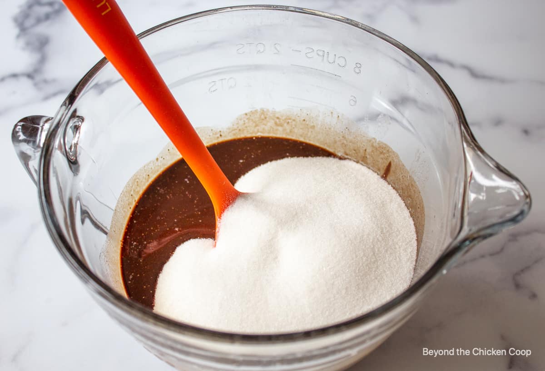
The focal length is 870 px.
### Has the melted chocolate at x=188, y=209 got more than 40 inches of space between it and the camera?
No

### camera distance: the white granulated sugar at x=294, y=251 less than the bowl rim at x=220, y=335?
No

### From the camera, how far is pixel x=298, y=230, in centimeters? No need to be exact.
It's 49 centimeters away.

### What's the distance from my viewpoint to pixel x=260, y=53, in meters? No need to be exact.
I'd say 0.58 meters.

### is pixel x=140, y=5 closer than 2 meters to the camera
Yes

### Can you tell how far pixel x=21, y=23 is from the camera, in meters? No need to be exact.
It's about 0.69 meters away.

